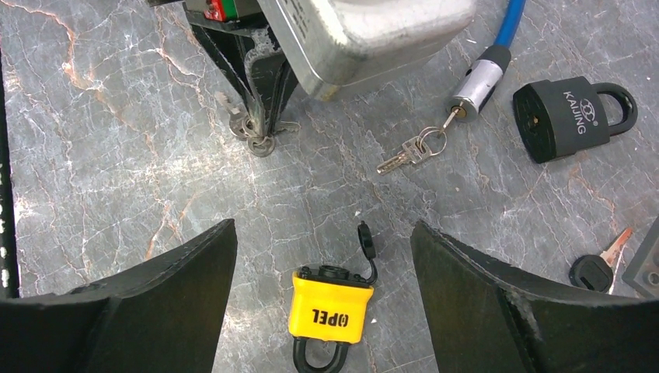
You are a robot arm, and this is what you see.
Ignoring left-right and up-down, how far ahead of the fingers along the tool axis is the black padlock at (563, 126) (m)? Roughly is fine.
0.09 meters

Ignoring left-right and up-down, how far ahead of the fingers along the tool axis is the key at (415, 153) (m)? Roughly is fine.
0.09 meters

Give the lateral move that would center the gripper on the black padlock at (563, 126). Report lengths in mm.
162 millimeters right

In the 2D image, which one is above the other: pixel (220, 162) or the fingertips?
pixel (220, 162)

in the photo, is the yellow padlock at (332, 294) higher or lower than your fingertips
lower

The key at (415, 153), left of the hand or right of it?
right

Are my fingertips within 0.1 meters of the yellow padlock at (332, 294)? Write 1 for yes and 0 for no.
1

